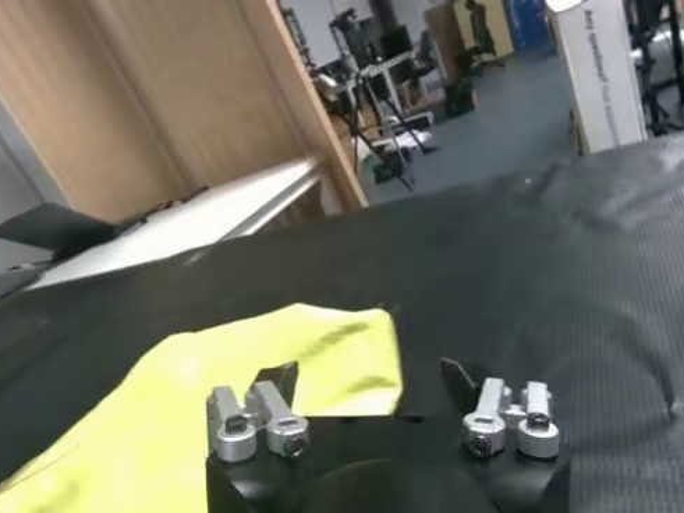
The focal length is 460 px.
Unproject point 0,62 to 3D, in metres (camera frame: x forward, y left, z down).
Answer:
(1.846, 1.360, -0.773)

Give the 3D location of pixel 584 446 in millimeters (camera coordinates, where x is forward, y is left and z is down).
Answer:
(190, -103, 81)

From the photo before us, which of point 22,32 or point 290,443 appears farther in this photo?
point 22,32

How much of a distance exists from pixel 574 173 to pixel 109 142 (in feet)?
6.818

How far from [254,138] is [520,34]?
6272 millimetres

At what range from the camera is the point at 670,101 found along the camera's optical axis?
2698 mm

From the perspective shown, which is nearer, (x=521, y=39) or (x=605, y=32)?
(x=605, y=32)

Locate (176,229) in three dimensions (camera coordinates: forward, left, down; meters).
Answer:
(1.159, 0.417, -0.068)

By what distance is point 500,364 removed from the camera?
255mm

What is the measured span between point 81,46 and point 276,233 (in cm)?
178.8

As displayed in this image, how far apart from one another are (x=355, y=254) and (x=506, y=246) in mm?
168

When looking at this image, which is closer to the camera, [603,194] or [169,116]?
[603,194]

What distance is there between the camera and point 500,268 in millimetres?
341

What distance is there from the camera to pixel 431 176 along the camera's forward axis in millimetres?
3435

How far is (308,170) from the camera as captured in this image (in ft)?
4.000

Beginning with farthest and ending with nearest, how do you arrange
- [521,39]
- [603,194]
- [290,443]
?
1. [521,39]
2. [603,194]
3. [290,443]

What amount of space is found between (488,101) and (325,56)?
2.284 metres

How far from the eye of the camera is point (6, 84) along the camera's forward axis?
73.49 inches

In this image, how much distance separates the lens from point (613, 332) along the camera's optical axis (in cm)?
23.8

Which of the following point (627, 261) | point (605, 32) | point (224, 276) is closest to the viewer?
point (627, 261)

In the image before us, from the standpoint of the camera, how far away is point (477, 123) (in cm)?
421.1

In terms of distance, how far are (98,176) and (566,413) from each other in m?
2.232

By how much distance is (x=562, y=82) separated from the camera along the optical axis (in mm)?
4158
